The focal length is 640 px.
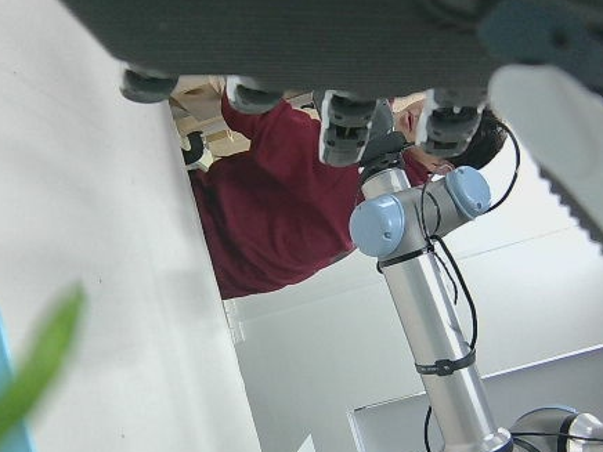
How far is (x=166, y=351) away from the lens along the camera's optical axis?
91.6 centimetres

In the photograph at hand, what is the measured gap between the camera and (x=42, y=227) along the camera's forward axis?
0.65 m

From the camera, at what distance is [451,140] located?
8.64 inches

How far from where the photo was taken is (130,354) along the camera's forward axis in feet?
2.56

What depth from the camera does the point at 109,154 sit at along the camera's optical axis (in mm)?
918

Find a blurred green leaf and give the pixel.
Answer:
(2, 431)

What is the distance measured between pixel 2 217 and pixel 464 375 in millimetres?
564

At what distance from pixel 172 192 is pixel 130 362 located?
497 millimetres

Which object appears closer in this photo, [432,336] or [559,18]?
[559,18]

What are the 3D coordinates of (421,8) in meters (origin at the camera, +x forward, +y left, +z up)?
(0.091, -0.017, 0.030)

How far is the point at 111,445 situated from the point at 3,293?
0.21 m

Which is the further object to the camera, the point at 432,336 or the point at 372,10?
the point at 432,336

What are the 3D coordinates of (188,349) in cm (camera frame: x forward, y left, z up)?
(102.7, 18.3, -20.0)

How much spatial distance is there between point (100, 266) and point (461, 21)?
0.73m

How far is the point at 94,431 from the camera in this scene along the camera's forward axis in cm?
63.4

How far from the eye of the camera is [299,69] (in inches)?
4.16

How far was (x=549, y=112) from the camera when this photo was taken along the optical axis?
9.1 cm

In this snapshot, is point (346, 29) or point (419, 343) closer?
point (346, 29)
